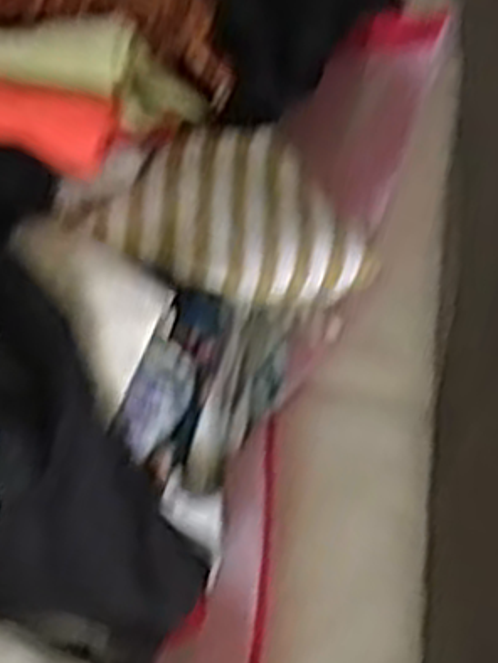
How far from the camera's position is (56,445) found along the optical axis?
78.0cm

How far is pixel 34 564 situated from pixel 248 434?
19.0 centimetres

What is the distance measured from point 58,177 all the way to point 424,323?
308mm

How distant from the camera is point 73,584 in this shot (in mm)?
788

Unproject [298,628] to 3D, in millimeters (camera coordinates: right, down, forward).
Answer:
(35, 206, 869)

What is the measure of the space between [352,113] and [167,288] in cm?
28.3

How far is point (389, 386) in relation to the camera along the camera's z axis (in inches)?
38.35

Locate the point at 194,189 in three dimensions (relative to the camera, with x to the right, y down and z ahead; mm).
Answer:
(-38, -97, 891)

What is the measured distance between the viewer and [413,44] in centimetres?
104.2

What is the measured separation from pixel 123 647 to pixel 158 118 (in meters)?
0.37

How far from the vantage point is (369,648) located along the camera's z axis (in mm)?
877

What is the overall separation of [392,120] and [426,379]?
206 millimetres

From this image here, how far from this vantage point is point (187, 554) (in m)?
0.81

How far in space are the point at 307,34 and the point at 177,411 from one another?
1.115 ft

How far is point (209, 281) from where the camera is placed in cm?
85.5

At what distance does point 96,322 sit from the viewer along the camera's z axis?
81.8 centimetres

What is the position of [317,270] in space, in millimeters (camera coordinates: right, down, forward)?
(45, -40, 861)

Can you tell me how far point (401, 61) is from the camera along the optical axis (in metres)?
1.03
